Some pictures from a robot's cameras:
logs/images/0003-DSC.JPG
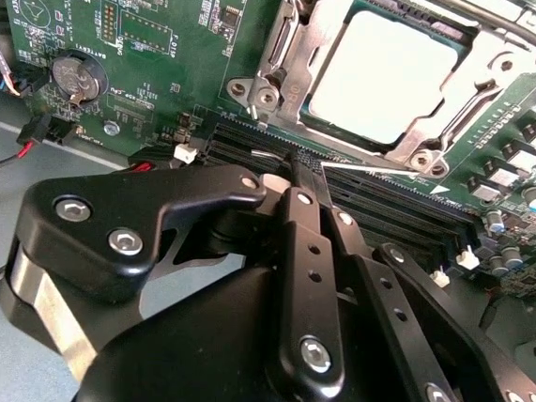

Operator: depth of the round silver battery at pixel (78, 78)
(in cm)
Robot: 15.5 cm.
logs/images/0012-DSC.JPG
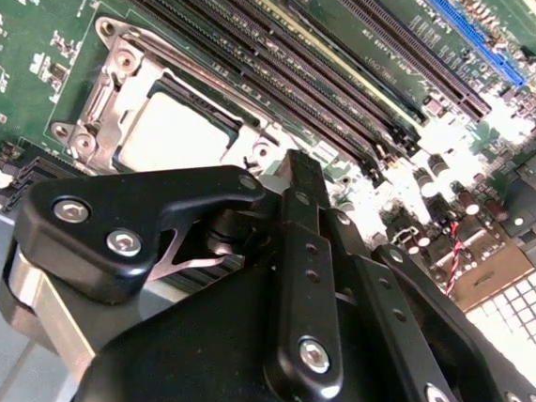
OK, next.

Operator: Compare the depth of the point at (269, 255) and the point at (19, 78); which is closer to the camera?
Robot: The point at (269, 255).
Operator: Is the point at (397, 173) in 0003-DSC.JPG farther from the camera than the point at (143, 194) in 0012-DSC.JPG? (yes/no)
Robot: Yes.
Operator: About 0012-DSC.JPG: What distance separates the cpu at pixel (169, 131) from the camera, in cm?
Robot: 16.5 cm.
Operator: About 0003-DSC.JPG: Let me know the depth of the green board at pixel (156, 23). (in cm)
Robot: 13.9 cm.
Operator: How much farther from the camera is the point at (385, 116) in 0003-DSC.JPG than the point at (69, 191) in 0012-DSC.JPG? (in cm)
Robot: 6.4 cm.
